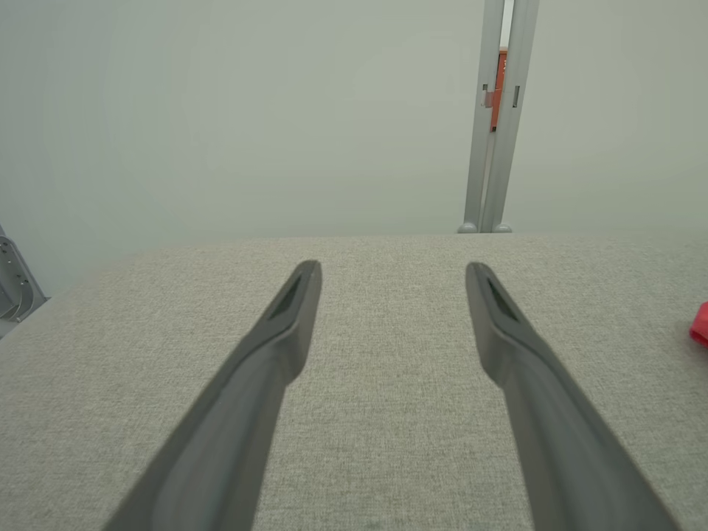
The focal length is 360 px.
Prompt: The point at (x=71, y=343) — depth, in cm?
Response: 29.9 centimeters.

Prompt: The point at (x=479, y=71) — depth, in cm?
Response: 57.2 centimeters.

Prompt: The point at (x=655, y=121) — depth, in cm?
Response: 57.7 centimeters.

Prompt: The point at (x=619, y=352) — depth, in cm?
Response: 23.6 centimeters.

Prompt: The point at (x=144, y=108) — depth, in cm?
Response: 64.1 centimeters.

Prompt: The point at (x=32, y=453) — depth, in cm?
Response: 21.5 centimeters.

